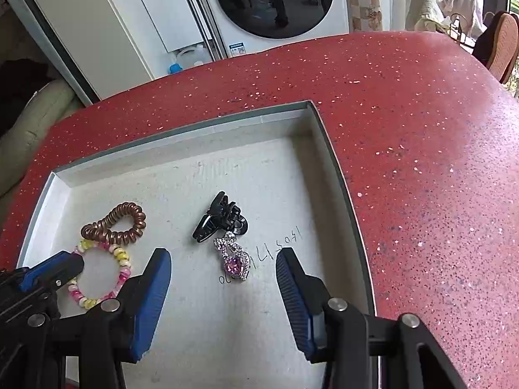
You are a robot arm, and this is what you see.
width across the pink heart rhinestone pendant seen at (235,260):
1.7 centimetres
